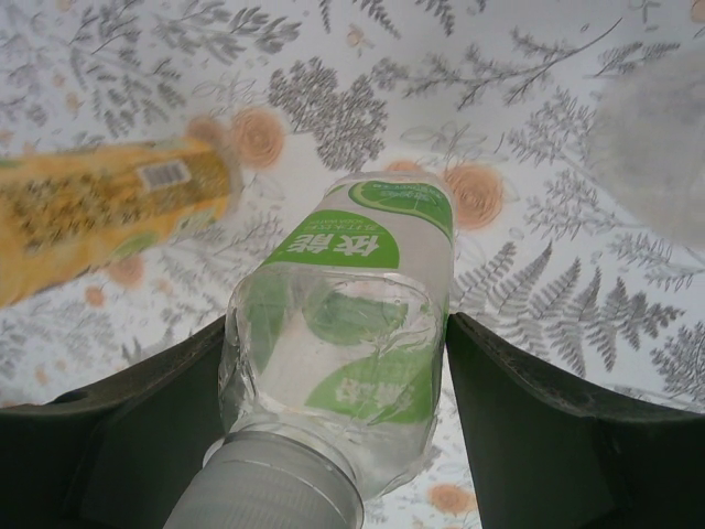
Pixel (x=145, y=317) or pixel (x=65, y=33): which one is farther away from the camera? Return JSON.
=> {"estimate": "pixel (x=145, y=317)"}
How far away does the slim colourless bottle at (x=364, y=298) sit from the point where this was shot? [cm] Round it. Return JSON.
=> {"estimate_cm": 11}
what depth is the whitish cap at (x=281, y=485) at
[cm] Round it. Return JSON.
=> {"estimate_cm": 8}
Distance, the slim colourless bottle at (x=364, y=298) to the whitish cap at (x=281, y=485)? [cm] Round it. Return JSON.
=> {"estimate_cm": 5}
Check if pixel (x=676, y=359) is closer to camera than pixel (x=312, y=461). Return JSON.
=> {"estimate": false}
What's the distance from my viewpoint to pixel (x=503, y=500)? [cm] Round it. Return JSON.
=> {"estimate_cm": 9}
